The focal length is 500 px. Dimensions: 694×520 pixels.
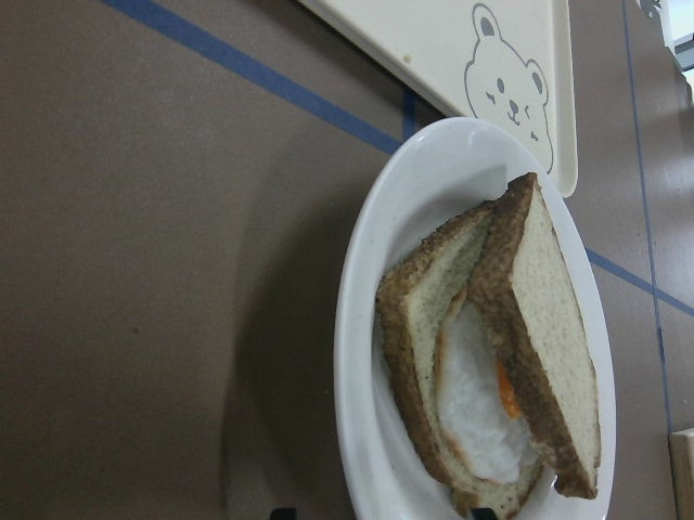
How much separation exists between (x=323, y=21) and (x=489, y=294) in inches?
5.60

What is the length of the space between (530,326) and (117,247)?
0.470 feet

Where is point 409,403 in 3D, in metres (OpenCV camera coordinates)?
(0.023, 0.053, 0.187)

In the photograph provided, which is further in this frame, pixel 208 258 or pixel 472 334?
pixel 472 334

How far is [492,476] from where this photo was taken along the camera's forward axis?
0.202 meters

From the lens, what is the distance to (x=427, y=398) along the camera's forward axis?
0.613ft

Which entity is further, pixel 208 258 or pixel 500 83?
pixel 500 83

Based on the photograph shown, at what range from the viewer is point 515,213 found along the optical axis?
21.7 cm

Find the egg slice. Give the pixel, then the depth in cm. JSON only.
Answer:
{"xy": [477, 400], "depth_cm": 19.6}

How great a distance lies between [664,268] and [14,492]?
0.612 metres

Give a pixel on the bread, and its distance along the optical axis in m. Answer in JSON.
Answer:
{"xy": [548, 336], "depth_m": 0.201}

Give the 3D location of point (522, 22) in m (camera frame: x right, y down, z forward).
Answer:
(0.132, -0.181, 0.378)

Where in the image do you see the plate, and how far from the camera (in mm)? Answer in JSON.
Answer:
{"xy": [362, 325], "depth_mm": 166}

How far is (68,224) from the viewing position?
140 mm

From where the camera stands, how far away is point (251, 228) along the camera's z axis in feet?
0.598

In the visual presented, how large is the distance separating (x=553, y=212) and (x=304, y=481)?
19.4 centimetres

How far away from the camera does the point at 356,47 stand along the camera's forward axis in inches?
9.42

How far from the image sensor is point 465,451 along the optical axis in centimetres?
19.5

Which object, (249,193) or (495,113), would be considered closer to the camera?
(249,193)

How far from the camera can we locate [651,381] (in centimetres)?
46.6
